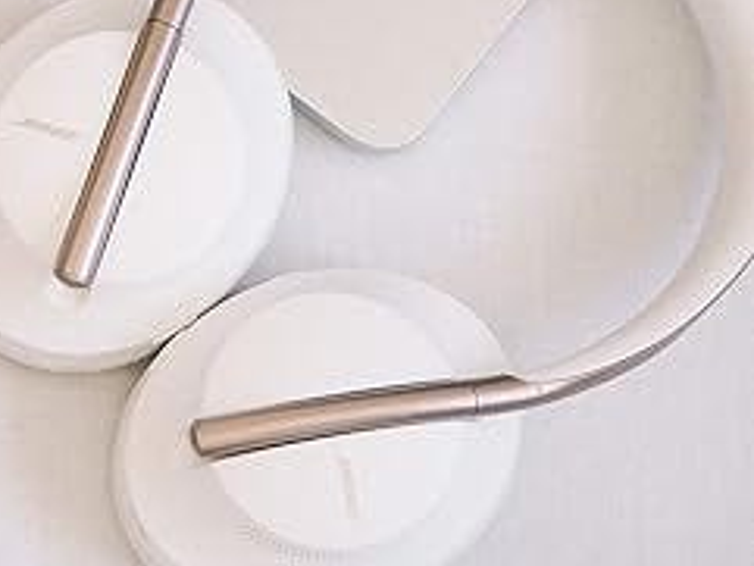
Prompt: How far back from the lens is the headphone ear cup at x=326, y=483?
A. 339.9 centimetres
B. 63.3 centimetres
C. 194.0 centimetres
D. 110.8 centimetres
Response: D. 110.8 centimetres

